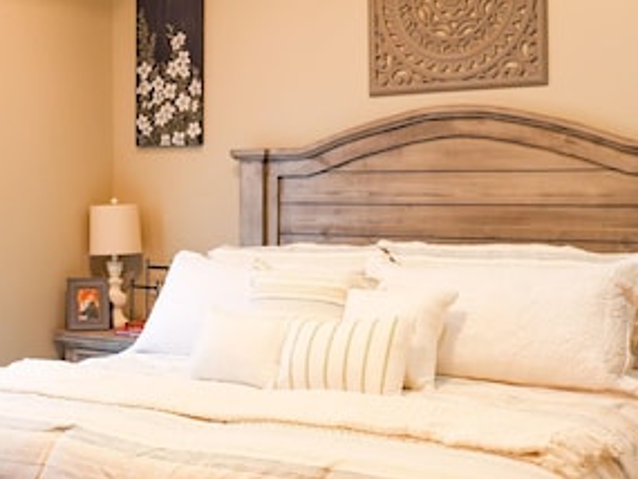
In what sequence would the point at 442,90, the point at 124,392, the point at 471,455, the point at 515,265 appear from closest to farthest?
1. the point at 471,455
2. the point at 124,392
3. the point at 515,265
4. the point at 442,90

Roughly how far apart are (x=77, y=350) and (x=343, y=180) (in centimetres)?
135

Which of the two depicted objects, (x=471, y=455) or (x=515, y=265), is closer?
(x=471, y=455)

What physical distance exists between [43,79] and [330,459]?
2821 mm

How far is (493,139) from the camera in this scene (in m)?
3.80

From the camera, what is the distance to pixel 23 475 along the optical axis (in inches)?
92.1

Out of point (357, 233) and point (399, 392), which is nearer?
point (399, 392)

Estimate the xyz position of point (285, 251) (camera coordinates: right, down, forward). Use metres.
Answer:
(-0.13, 0.05, 3.82)

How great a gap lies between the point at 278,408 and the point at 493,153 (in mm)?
1655

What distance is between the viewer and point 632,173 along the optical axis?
140 inches

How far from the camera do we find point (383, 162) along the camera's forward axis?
4011 mm

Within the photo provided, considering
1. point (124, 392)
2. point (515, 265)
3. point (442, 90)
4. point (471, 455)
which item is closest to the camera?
point (471, 455)

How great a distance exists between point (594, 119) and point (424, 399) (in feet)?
4.83

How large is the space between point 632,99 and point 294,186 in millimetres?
1345

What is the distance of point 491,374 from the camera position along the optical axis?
10.0ft

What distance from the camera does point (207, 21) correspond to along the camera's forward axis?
177 inches

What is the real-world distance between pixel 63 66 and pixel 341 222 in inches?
56.6

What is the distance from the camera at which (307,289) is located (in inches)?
129

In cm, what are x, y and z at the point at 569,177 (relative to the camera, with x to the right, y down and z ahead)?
(88, -21, 366)

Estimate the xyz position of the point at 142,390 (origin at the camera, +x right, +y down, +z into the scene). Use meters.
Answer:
(-0.47, 0.40, 2.69)

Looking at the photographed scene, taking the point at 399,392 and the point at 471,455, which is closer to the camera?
the point at 471,455

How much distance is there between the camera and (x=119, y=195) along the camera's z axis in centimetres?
475

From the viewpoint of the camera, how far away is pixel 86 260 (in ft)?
15.2
